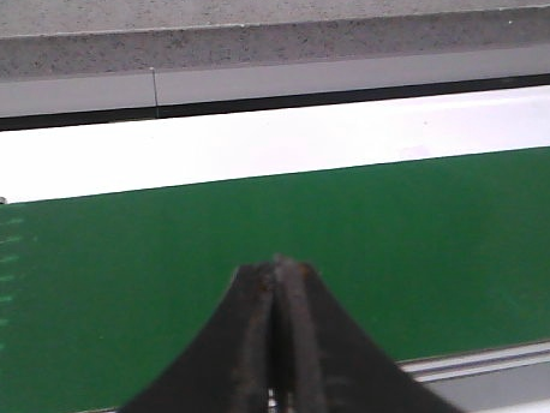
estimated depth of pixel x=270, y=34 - 50.8 centimeters
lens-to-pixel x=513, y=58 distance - 59.1 centimeters
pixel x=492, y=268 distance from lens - 35.4 centimeters
